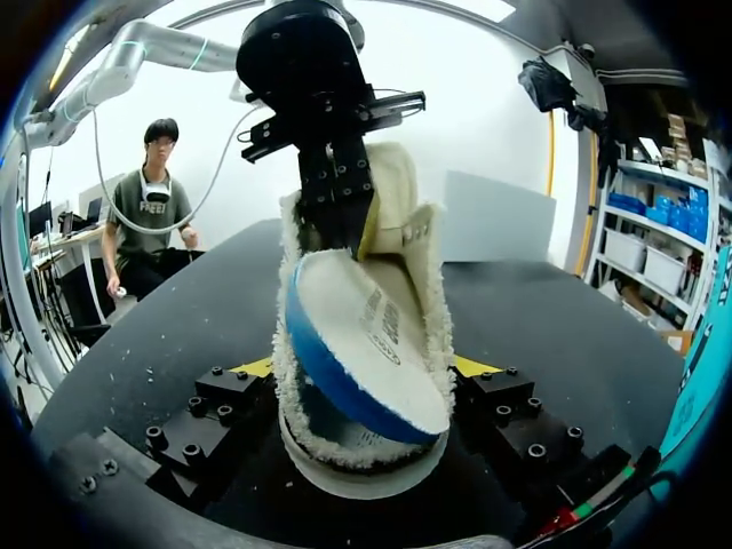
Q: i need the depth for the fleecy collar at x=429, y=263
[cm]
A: About 11.0 centimetres.
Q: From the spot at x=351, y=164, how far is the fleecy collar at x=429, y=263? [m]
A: About 0.076 metres.
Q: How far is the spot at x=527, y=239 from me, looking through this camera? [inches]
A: About 15.3 inches.
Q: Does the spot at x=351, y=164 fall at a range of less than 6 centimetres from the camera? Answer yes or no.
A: No.
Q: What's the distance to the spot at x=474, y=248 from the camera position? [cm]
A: About 37.0 centimetres.
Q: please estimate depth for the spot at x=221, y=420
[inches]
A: About 2.1 inches.
